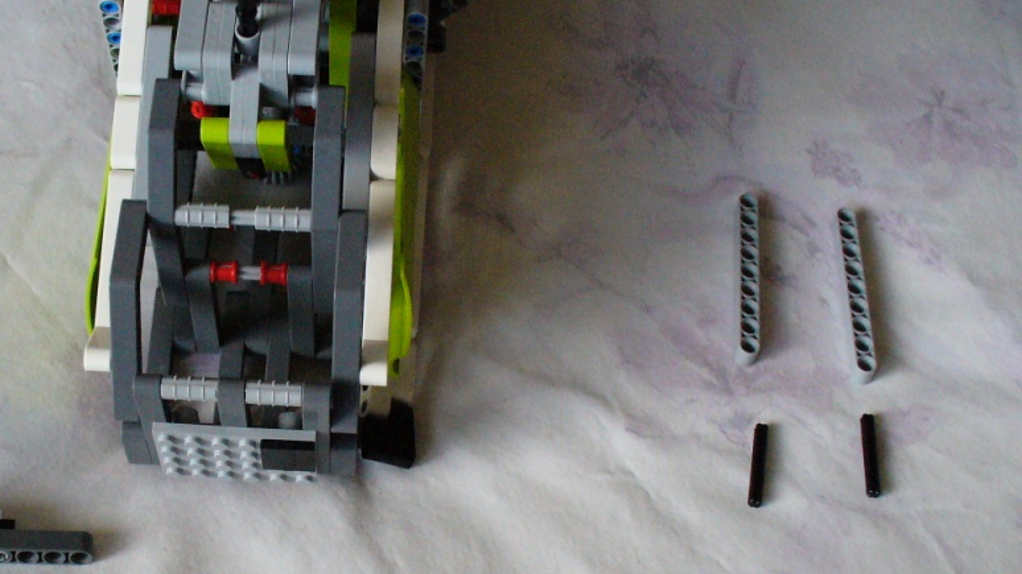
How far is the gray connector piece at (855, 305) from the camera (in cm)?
52.2
